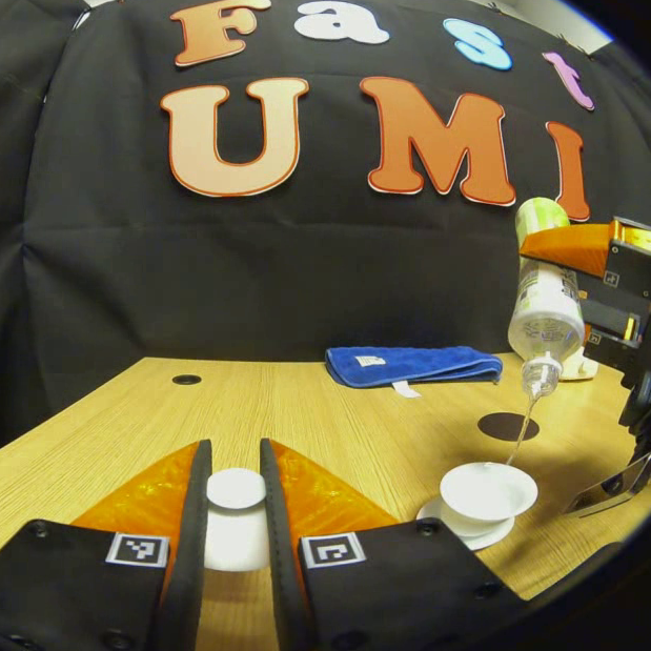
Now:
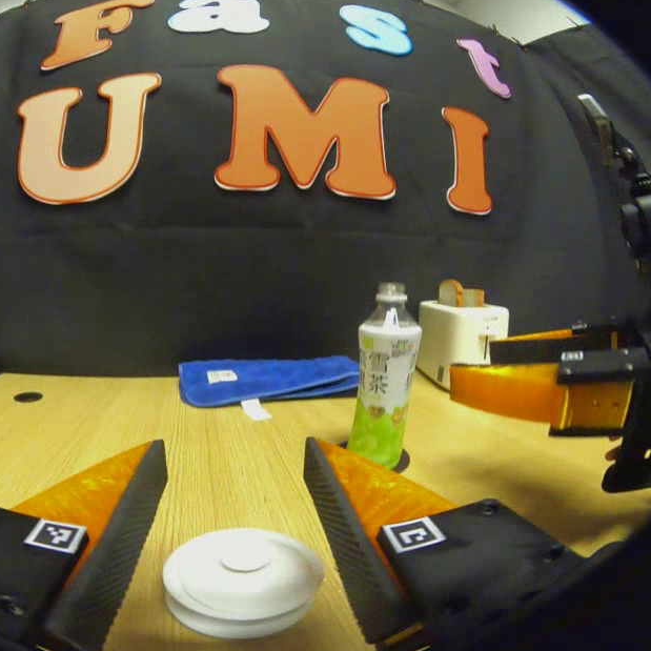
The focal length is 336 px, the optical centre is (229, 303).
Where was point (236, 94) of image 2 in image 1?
[379, 104]
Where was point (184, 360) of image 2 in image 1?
[331, 346]
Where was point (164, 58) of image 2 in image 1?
[301, 63]
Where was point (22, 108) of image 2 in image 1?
[165, 102]
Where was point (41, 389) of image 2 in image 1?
[196, 372]
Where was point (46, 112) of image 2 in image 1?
[194, 107]
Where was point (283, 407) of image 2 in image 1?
[428, 388]
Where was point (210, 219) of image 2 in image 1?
[362, 217]
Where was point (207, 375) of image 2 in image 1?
[357, 360]
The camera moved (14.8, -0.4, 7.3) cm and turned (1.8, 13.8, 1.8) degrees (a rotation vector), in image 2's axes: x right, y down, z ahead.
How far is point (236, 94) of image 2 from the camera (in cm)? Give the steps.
Match in image 1: (379, 104)
Lens distortion: too large to triangulate
Estimated depth ≈ 56.5 cm
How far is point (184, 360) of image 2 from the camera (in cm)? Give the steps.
Match in image 1: (331, 346)
Lens distortion: too large to triangulate
Estimated depth ≈ 68.3 cm
